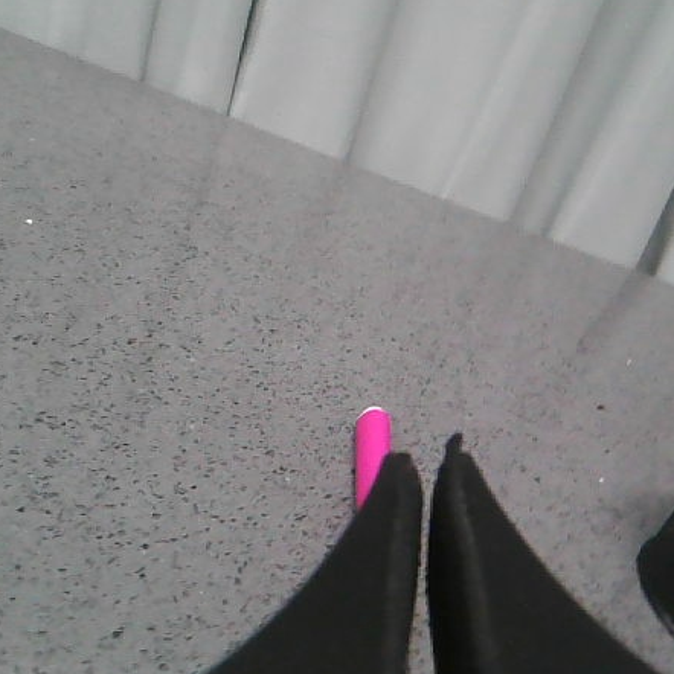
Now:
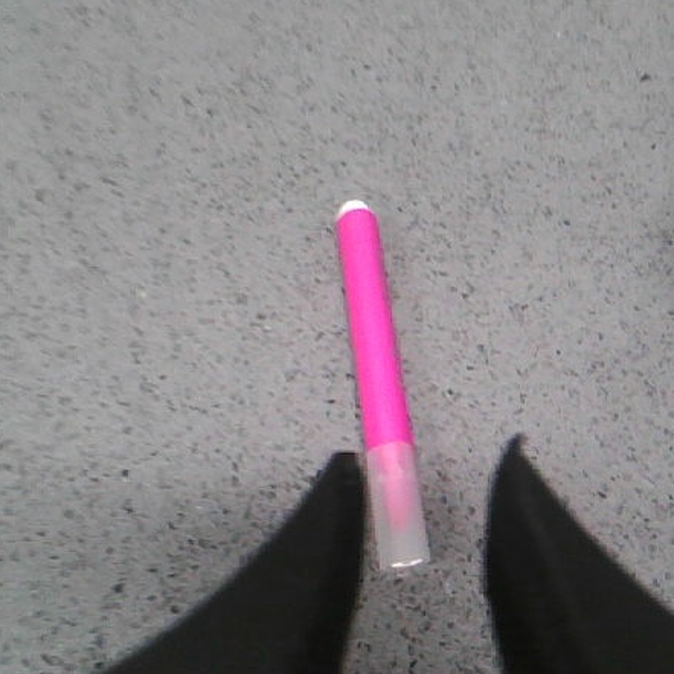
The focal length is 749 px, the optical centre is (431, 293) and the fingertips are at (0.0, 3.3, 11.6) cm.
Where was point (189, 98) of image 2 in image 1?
[259, 318]
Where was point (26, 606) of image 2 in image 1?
[31, 623]
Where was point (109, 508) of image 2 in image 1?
[124, 568]
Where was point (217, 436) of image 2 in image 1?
[229, 543]
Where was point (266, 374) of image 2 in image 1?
[279, 510]
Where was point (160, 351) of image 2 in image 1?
[196, 468]
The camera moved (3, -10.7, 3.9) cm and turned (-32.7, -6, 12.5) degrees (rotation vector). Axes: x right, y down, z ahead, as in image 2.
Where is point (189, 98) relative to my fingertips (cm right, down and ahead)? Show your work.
In image 1: (259, 318)
Lens distortion: small
Corrected for the turn = (259, 318) rotated by (32.7, 6, -12.5) degrees = (282, -109)
Disparity in y = -109 − 98 = -207 px
Pixels from centre = -109 − 293 = -402 px
Depth = (focal length × move down − pixels from centre × move ahead) ÷ disparity = (749 × (-10.7) − (-402) × 3.9) ÷ (-207) = (-8014.3 − (-1567.8)) ÷ (-207) = -6446.5 ÷ (-207) = 31.1 cm
Right of the camera ≈ -9.9 cm
Down from the camera ≈ -8.0 cm
From the fingertips = (right, down, depth) − fingertips = (-9.9, -8.0, 31.1) − (0.0, 3.3, 11.6) = (-9.9, -11.3, 19.5) cm
Would closing now pinch that exact spot? no
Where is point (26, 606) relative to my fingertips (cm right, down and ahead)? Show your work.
In image 1: (31, 623)
Lens distortion: small
Corrected for the turn = (31, 623) rotated by (32.7, 6, -12.5) degrees = (185, 234)
Disparity in y = 234 − 606 = -372 px
Pixels from centre = 234 − 293 = -59 px
Depth = (focal length × move down − pixels from centre × move ahead) ÷ disparity = (749 × (-10.7) − (-59) × 3.9) ÷ (-372) = (-8014.3 − (-230.1)) ÷ (-372) = -7784.2 ÷ (-372) = 20.9 cm
Right of the camera ≈ -11.1 cm
Down from the camera ≈ 8.6 cm
From the fingertips = (right, down, depth) − fingertips = (-11.1, 8.6, 20.9) − (0.0, 3.3, 11.6) = (-11.1, 5.3, 9.3) cm
Would closing now pinch that exact spot? no
